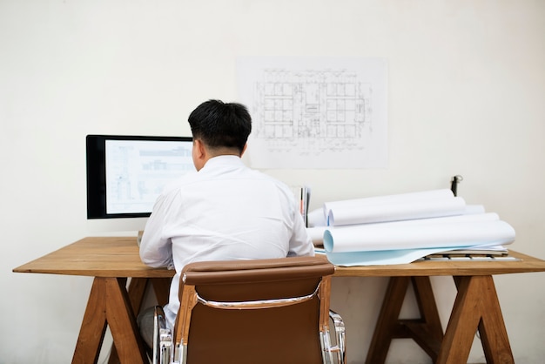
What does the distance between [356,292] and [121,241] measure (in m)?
1.26

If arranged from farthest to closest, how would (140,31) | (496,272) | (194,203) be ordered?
1. (140,31)
2. (496,272)
3. (194,203)

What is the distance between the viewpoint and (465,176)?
2.35 meters

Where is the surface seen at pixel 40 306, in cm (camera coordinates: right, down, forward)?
(-121, 65, 228)

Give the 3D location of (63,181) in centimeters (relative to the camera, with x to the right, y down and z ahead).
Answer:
(-107, 0, 223)

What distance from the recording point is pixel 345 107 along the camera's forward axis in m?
2.30

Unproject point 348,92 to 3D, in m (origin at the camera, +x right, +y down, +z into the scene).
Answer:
(0.40, -0.47, 2.29)

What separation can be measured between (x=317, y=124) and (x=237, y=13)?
0.70 m

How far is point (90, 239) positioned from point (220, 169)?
3.78ft

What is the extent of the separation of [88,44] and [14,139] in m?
0.61

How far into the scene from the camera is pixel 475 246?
1774mm

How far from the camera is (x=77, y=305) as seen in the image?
2.29 metres

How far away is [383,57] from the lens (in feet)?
7.53

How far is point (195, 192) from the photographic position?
1291 mm

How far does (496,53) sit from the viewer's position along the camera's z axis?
2334 millimetres

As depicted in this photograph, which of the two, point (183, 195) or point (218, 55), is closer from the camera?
point (183, 195)

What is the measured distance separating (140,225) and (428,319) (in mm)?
1556

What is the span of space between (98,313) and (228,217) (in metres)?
0.74

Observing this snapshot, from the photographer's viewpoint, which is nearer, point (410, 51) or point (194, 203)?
point (194, 203)

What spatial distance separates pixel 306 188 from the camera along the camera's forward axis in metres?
2.05

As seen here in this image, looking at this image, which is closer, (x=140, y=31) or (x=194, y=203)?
(x=194, y=203)

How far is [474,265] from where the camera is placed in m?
1.69

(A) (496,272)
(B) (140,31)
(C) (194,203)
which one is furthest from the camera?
(B) (140,31)
